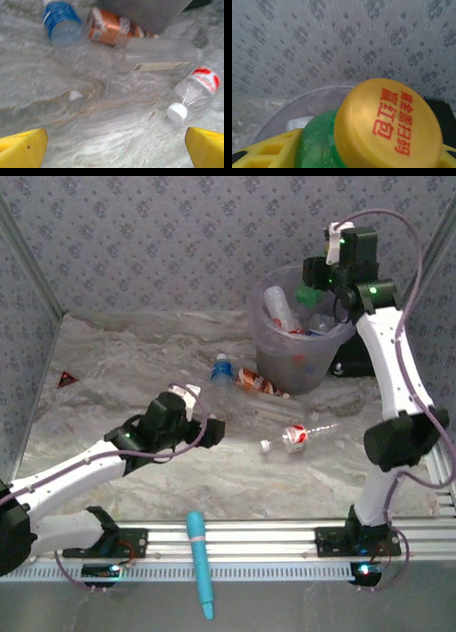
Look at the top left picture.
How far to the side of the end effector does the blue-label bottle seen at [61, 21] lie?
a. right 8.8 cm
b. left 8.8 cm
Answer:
b
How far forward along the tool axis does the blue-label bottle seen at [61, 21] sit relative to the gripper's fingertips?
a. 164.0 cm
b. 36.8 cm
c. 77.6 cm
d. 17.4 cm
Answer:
d
